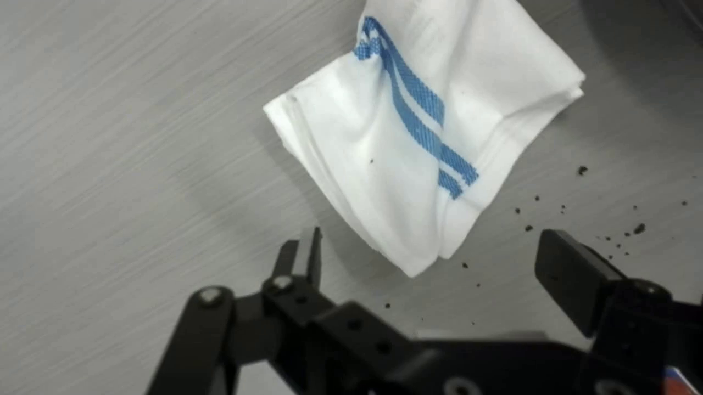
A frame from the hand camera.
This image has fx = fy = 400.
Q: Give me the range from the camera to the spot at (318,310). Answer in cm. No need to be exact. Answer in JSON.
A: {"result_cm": 10}
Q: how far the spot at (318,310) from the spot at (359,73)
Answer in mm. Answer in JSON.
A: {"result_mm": 167}
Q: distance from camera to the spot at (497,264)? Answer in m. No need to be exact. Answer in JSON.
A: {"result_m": 0.30}
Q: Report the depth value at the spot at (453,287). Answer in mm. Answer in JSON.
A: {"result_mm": 314}
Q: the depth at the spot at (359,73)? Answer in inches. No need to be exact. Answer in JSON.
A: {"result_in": 9}
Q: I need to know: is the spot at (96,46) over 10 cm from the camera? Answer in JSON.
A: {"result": true}
